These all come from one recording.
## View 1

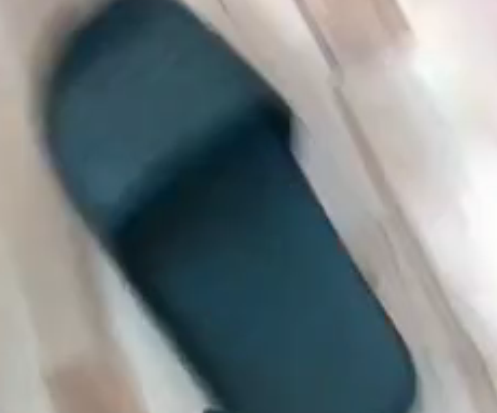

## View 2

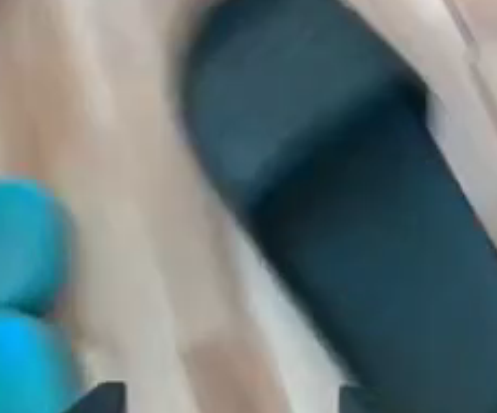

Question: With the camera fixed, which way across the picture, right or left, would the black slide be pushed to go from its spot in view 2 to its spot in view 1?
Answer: Left

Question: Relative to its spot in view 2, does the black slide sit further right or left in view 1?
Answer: Left

